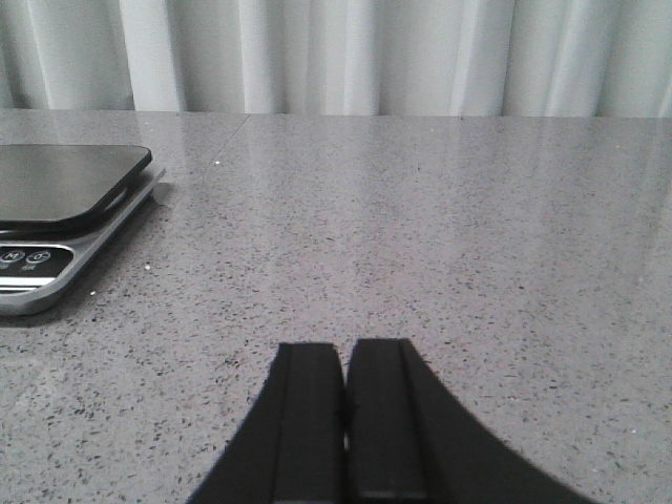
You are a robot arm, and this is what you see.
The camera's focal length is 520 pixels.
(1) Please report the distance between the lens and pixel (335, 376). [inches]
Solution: 3.6 in
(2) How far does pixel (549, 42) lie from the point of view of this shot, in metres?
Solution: 0.651 m
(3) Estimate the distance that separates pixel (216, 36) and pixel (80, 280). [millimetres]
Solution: 458 mm
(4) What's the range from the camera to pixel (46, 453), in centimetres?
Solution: 19.7 cm
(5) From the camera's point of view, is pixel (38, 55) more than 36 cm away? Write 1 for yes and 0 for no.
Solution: 1
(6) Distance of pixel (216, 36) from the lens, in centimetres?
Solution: 66.6 cm
